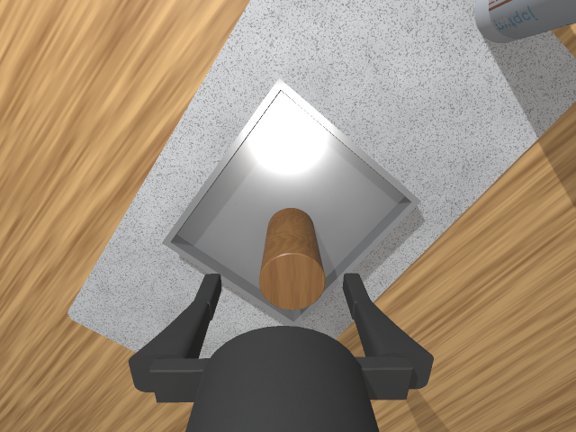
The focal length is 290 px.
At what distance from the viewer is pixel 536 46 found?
20.6 cm

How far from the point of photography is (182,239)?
0.824 feet

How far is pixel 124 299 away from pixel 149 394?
127 mm

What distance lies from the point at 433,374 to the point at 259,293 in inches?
8.36

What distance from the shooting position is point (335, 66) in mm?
210

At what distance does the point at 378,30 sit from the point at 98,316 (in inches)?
13.49

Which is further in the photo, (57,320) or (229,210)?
(57,320)

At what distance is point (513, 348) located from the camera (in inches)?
11.91

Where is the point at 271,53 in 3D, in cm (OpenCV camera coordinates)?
(-1.2, -11.4, 20.7)

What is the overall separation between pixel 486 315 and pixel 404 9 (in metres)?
0.28

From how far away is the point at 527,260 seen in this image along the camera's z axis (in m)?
0.27

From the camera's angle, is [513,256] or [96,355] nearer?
[513,256]

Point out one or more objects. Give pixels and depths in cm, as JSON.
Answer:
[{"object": "cylinder", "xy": [292, 261], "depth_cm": 16.9}, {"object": "tray", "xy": [284, 180], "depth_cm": 23.6}]

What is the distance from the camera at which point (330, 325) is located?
289mm

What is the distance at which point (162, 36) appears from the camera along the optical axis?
0.20 metres

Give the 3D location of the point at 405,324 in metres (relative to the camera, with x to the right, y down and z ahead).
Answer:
(0.116, 0.107, 0.292)

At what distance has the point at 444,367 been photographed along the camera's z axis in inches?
12.26
